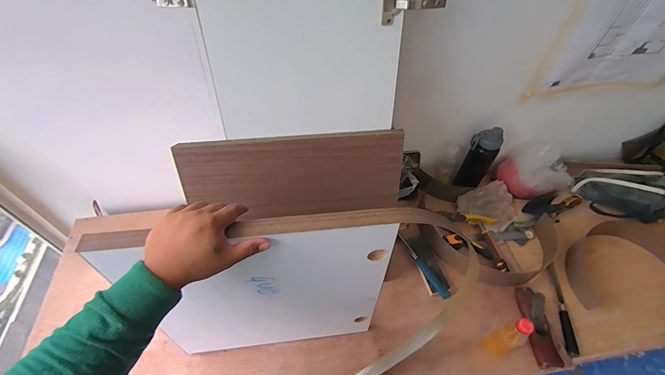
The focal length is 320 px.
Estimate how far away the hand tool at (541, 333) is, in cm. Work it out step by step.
Edge pixels: (526, 287), (551, 367)
Actual span across the line of sight: about 21.3 cm
Span in pixels = sqrt((551 - 526)^2 + (367 - 287)^2) = 84 px
Distance = focal length * actual span / span in pixels = 320 * 21.3 / 84 = 81.1 cm
